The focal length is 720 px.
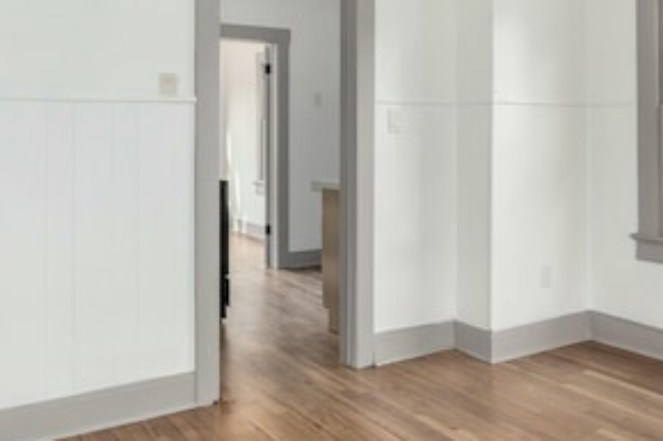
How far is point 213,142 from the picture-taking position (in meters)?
3.33

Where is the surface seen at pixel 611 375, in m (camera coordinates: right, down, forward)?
(1.43, 0.78, 3.76)

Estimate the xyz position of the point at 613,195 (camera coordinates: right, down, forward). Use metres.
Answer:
(1.64, -0.15, 4.17)

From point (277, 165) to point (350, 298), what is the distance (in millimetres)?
2981

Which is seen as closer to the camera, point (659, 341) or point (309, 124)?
point (659, 341)

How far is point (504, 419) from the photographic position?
127 inches

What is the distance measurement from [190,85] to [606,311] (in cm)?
273

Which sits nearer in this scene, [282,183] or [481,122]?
[481,122]

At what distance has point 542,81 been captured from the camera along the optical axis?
159 inches

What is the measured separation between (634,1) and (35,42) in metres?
3.11

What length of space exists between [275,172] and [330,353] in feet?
9.30

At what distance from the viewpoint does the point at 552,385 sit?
3640 mm

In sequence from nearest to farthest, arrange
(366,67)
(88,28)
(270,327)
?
1. (88,28)
2. (366,67)
3. (270,327)

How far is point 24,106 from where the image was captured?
115 inches

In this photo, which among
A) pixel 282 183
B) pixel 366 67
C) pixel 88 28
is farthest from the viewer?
pixel 282 183

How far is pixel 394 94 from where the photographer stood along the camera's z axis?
3890mm

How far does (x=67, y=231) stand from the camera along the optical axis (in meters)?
3.07

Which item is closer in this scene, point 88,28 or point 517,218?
point 88,28

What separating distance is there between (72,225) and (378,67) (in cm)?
174

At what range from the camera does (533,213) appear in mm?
4076

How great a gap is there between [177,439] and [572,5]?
3.14 meters

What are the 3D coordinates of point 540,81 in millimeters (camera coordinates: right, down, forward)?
(1191, -797, 4016)

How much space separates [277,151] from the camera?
6.70 m
